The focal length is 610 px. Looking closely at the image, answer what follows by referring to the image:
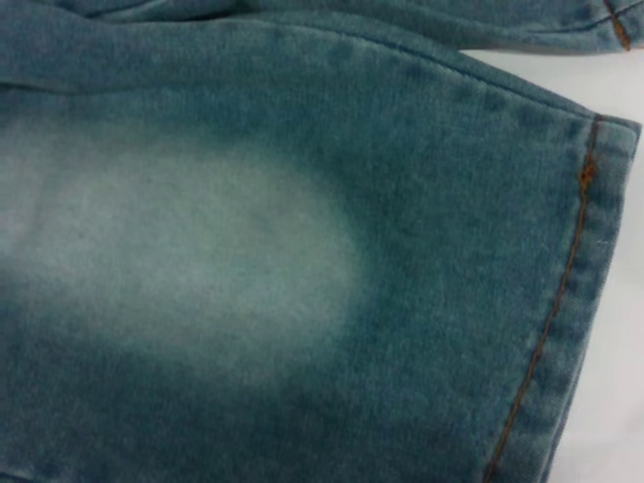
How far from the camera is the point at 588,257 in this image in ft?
0.716

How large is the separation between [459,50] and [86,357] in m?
0.191

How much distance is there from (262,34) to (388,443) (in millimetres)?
161

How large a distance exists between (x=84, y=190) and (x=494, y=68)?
17.1cm

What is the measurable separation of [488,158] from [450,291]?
5.3cm

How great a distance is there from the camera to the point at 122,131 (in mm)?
256

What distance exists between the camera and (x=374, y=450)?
0.708 feet

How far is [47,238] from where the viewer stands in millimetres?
251

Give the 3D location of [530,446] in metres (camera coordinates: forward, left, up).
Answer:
(0.209, -0.069, -0.069)

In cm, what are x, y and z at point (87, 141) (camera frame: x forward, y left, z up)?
(25.8, 10.2, 4.3)

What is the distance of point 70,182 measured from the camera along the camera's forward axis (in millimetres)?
255

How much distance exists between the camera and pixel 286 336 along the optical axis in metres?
0.228

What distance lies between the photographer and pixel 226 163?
24.7cm

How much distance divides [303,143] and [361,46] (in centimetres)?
4.3

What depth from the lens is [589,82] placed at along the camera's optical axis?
0.770ft

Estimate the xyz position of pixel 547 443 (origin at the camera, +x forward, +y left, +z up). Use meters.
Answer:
(0.208, -0.074, -0.068)

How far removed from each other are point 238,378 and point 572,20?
0.611 ft

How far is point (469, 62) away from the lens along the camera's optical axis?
0.769 ft
